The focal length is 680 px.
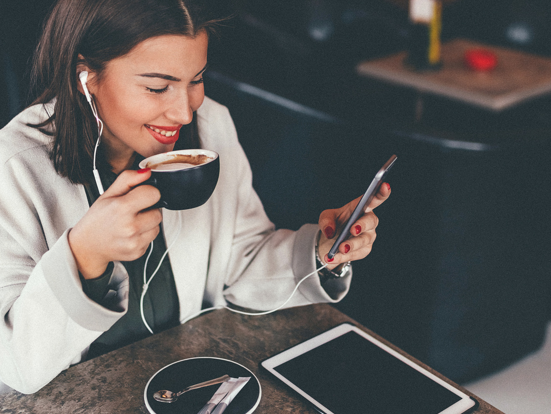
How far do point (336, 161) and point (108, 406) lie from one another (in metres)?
1.19

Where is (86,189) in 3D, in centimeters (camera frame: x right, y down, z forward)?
(-30, -3, 109)

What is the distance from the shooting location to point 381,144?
179 cm

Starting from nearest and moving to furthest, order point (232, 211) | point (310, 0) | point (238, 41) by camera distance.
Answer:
point (232, 211), point (238, 41), point (310, 0)

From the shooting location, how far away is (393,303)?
198 cm

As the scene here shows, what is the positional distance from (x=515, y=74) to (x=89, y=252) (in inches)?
82.4

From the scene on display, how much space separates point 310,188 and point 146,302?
3.26 ft

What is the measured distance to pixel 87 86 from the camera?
104cm

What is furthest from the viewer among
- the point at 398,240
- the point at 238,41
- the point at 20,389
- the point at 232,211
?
the point at 238,41

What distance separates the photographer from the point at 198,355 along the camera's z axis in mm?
1004

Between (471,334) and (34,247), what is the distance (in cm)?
138

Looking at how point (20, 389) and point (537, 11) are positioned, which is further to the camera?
point (537, 11)

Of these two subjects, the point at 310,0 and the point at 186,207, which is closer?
the point at 186,207

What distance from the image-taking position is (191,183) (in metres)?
0.92

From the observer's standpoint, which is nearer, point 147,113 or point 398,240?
point 147,113

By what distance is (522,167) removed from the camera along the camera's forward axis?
1.81 metres

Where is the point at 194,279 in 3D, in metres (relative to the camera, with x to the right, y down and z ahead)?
(-0.14, 0.13, 1.21)

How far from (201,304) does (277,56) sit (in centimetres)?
180

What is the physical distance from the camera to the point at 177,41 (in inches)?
39.7

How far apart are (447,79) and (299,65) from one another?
0.73 metres

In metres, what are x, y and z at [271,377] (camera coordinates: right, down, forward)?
(-0.01, 0.23, 0.95)

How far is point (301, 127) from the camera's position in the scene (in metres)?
2.00

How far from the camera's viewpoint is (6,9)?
340 centimetres
